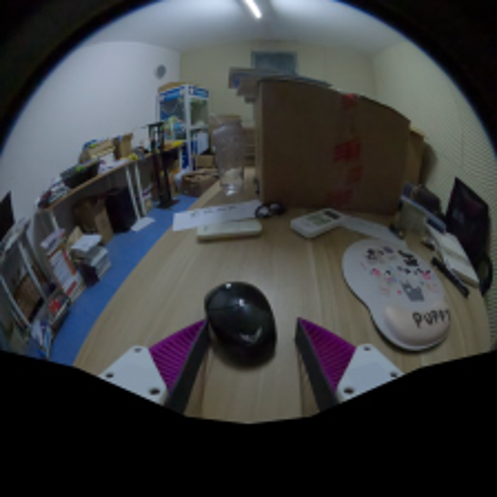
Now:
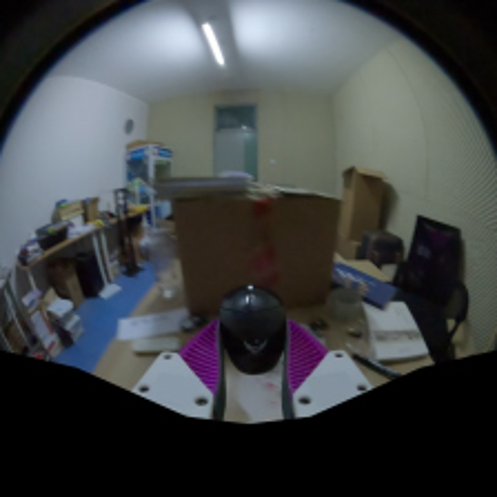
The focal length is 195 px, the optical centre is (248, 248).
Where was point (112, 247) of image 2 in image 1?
[145, 181]
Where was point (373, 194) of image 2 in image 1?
[415, 150]
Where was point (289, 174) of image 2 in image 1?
hidden
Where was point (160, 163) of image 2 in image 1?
[196, 101]
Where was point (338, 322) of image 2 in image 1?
[411, 232]
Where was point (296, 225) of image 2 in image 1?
[378, 125]
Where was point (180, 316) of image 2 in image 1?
[253, 205]
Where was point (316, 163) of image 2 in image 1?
hidden
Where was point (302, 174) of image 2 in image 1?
hidden
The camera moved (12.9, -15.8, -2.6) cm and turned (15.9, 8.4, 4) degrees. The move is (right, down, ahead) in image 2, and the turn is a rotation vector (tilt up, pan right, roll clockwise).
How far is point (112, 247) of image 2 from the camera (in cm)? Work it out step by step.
Match in image 1: (145, 181)
Lens distortion: too large to triangulate
Depth ≈ 241.0 cm
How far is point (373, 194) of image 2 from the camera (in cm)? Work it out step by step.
Match in image 1: (415, 150)
Lens distortion: too large to triangulate
Depth ≈ 173.7 cm
